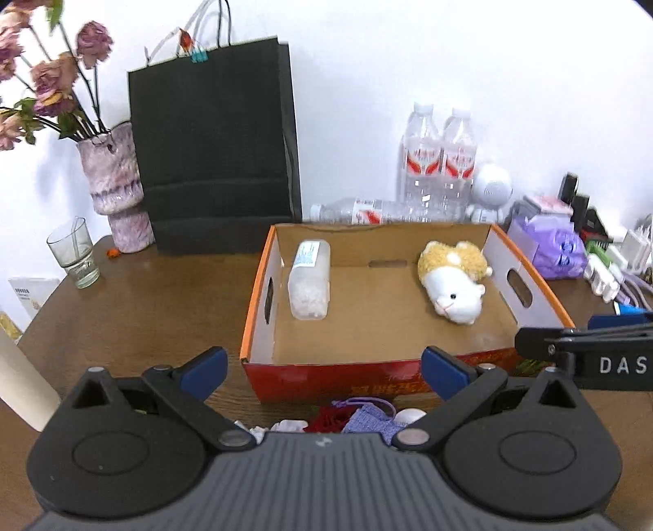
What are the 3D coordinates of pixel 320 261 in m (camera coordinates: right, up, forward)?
(-0.006, 0.015, 0.355)

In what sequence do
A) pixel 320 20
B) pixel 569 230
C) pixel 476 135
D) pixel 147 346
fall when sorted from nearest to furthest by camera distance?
pixel 147 346 < pixel 320 20 < pixel 569 230 < pixel 476 135

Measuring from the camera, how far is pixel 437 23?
0.347 metres

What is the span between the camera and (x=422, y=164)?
1.493 feet

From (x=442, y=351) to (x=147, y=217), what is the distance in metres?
0.548

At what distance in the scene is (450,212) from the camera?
513mm

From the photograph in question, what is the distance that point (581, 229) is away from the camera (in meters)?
0.481

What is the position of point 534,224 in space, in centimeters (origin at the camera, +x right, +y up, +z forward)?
(33.7, 8.0, 40.3)

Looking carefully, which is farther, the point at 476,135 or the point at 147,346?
the point at 476,135

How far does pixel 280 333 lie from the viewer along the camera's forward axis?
34.5 cm

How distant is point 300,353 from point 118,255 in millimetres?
436

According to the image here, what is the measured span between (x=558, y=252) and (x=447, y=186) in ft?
0.733

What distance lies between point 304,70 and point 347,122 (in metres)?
0.117

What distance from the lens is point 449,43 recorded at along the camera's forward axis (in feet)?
1.204

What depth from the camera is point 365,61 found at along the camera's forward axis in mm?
403

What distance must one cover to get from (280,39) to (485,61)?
1.148 feet

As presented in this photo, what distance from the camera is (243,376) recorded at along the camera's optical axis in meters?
0.301

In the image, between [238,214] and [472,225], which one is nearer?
[472,225]

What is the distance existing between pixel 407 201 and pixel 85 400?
51.7cm

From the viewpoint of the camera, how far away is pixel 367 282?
16.41 inches

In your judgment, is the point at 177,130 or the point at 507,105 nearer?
the point at 177,130

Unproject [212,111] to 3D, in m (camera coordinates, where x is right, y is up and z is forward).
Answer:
(-0.156, 0.224, 0.358)

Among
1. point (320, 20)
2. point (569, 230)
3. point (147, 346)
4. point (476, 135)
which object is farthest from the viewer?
point (476, 135)
